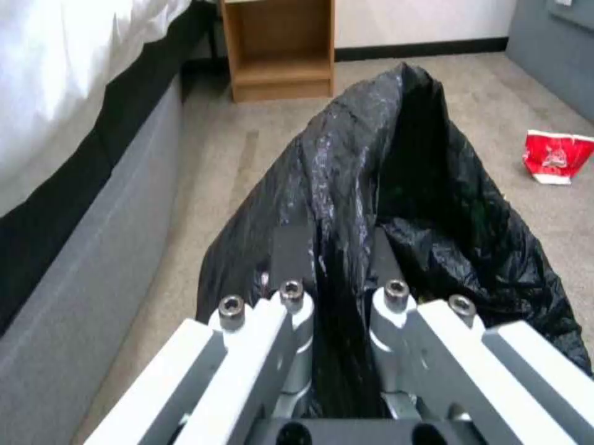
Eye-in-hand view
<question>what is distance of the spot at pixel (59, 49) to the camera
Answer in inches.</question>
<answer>13.4in</answer>
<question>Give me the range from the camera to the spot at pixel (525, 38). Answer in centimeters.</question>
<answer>122.9cm</answer>
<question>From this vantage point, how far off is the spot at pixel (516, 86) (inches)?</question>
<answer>45.2in</answer>
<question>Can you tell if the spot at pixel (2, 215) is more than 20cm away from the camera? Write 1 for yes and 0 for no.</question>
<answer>1</answer>
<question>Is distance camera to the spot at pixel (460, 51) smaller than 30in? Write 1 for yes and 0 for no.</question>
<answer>0</answer>
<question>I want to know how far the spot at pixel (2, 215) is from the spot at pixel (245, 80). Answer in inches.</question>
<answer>37.0in</answer>
